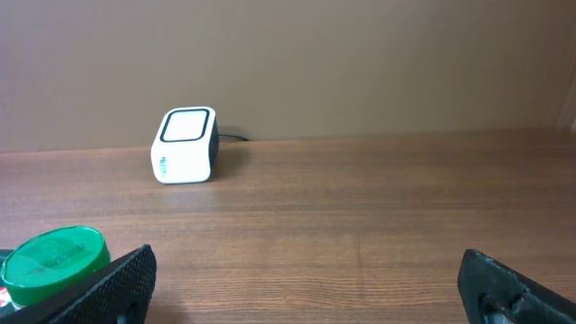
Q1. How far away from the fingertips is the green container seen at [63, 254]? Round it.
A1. 25 cm

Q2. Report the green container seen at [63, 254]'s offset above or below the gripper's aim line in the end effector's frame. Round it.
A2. down by 11 cm

